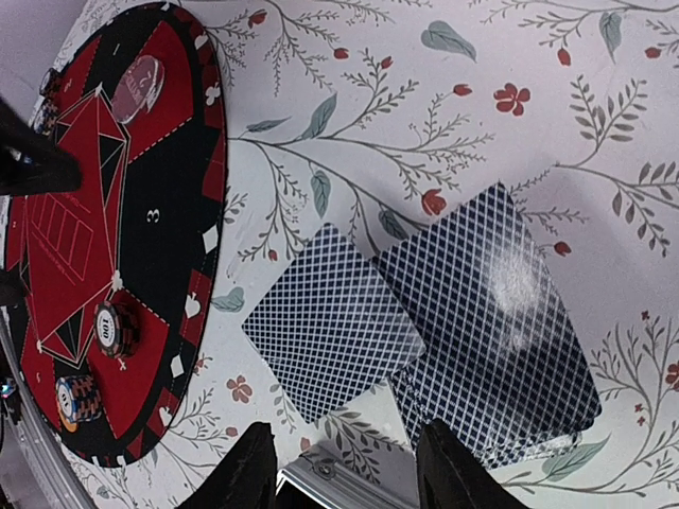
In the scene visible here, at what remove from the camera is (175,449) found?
0.204m

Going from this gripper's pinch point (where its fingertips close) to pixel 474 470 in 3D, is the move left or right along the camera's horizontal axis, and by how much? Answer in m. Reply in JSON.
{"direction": "right", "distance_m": 0.027}

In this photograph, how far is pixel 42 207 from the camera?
314mm

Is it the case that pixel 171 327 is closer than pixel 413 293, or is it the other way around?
pixel 413 293

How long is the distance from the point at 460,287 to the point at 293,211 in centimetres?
9.3

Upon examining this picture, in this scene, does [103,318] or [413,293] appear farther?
[103,318]

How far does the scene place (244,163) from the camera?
7.60 inches

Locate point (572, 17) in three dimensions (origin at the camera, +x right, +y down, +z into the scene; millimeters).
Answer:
(114, -115, 126)

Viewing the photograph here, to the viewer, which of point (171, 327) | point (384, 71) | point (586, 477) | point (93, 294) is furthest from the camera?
point (93, 294)

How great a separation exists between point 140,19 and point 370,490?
0.418 metres

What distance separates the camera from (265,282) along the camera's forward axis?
0.594 feet

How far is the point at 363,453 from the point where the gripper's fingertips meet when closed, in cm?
7.5

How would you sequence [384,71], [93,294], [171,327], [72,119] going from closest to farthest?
[384,71] < [171,327] < [93,294] < [72,119]

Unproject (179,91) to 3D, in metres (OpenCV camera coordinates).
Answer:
(-0.114, -0.114, 0.221)

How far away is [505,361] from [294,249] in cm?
10.9

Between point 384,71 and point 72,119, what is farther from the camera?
point 72,119

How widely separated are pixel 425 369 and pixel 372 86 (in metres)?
0.132

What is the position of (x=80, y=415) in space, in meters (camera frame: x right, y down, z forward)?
(-0.211, 0.131, 0.219)

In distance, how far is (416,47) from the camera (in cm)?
15.8

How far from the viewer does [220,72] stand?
20.9 centimetres

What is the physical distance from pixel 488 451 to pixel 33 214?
496mm

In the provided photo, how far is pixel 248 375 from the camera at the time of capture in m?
0.182

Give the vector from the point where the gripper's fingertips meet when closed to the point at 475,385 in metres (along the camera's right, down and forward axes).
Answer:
(0.045, -0.007, 0.020)

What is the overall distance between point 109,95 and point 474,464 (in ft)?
1.218

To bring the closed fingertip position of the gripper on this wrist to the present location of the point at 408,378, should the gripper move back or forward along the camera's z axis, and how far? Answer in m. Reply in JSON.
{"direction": "forward", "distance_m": 0.032}

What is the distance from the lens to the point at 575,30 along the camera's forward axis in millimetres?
126

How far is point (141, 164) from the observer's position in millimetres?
231
